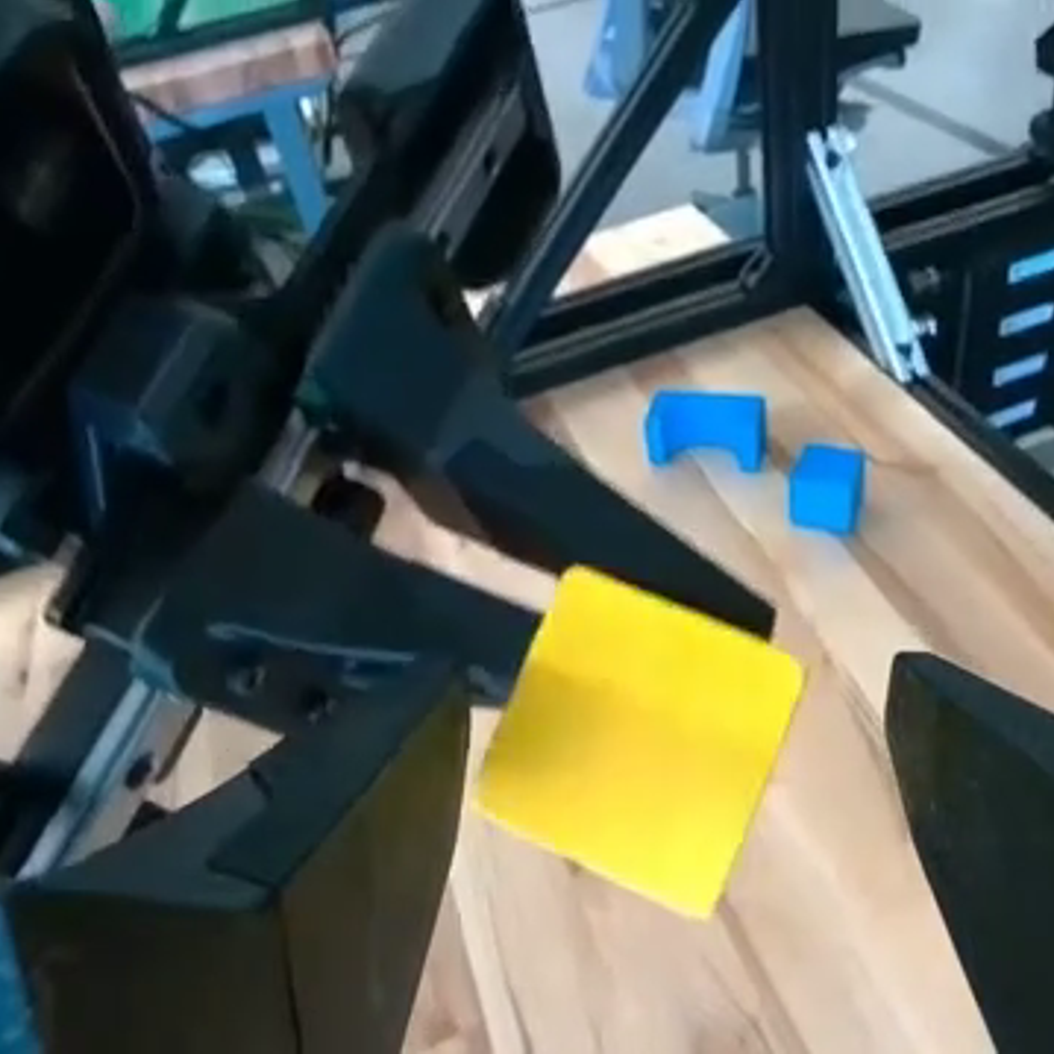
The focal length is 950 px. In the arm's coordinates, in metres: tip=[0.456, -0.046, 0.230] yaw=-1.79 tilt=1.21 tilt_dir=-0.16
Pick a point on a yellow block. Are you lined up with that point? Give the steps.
Yellow block: at (638, 735)
Where the gripper would land if lowered straight down: (696, 700)
Error right in the image ≈ -0.007 m
Error up in the image ≈ -0.007 m
Image right, in the arm's axes = (cos(yaw), sin(yaw)) = (cos(-1.79), sin(-1.79)) = (-0.217, -0.976)
Image up, in the arm's axes = (-sin(yaw), cos(yaw)) = (0.976, -0.217)
Move = error right * image right + error up * image up = -0.007 * (-0.217, -0.976) + (-0.007) * (0.976, -0.217) = (-0.005, 0.008) m
Target = tip + move = (0.456, -0.046) + (-0.005, 0.008) = (0.451, -0.038) m
Distance to move = sqrt((-0.005)^2 + 0.008^2) = 0.009 m
Lined up (within 0.02 m)? 0.009 < 0.02, so yes
